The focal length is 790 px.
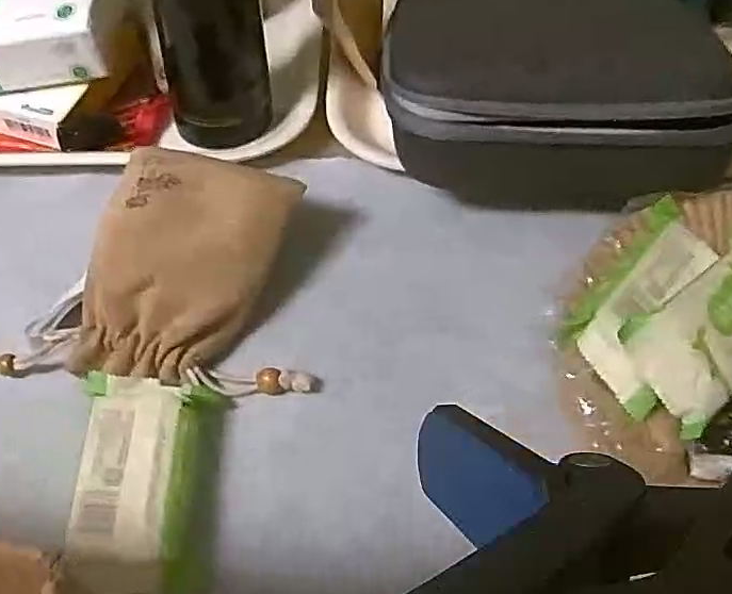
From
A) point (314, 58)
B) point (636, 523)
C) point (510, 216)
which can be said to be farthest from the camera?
point (314, 58)

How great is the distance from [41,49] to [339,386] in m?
0.275

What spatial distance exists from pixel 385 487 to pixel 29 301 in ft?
0.713

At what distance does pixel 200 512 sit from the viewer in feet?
1.102

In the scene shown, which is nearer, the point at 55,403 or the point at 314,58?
the point at 55,403

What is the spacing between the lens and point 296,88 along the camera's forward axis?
19.98 inches

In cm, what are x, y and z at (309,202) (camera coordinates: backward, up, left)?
(-45.7, 5.4, 3.2)

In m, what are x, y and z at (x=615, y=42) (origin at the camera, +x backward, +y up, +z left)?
(-0.421, 0.137, -0.146)

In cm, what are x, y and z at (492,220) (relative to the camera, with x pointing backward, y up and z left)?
(-44.5, 4.1, -7.2)

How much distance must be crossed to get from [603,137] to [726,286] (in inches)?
3.79

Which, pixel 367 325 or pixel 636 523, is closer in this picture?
pixel 636 523

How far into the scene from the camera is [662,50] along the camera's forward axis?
1.346 feet

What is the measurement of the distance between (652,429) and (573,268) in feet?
0.345

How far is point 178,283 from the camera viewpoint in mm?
382

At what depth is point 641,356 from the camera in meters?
0.348

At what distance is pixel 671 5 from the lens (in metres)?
0.450

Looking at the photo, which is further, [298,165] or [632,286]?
[298,165]

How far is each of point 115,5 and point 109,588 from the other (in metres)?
0.360

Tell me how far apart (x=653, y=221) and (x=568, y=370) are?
95 mm

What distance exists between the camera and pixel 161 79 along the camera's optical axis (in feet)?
1.641

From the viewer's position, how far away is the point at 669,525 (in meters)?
0.083

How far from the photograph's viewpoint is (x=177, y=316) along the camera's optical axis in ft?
1.244

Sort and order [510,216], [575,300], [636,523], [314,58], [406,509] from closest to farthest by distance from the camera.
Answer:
[636,523]
[406,509]
[575,300]
[510,216]
[314,58]
